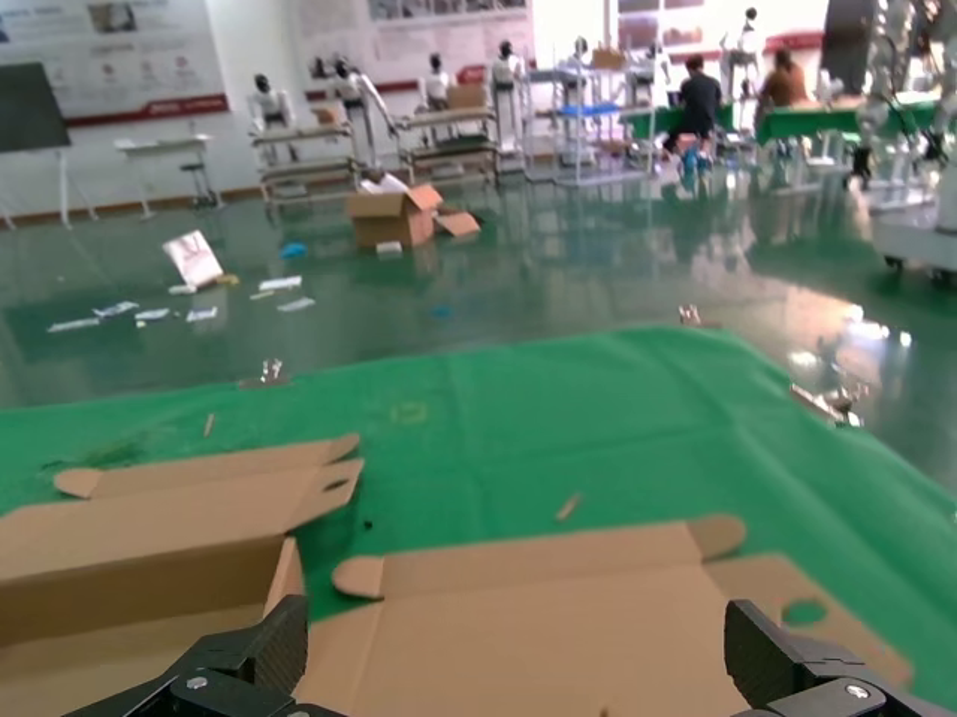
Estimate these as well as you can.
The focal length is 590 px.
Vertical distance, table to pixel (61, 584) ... 3.8 cm
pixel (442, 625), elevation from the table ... 1.5 cm
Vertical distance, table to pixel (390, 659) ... 2.4 cm
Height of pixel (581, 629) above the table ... 2.2 cm
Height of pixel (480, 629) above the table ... 1.8 cm
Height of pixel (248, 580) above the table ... 1.9 cm
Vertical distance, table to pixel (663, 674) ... 3.6 cm
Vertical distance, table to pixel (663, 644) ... 2.9 cm
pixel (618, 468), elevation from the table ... 0.0 cm
